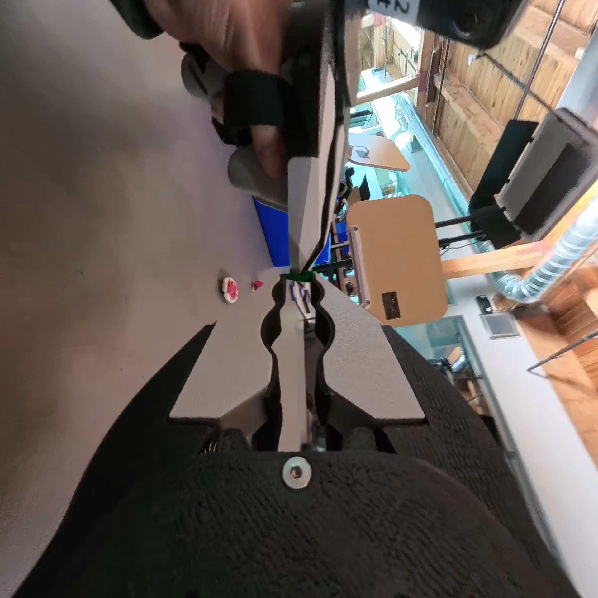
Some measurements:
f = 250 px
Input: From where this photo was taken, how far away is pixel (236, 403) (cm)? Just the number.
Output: 6.8
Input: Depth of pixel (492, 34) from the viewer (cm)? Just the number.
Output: 12.8
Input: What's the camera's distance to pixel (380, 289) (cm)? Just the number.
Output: 65.4
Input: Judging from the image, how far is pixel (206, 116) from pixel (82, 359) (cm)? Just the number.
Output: 29.9
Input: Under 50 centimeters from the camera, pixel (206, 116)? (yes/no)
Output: yes
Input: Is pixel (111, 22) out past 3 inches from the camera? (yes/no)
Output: yes
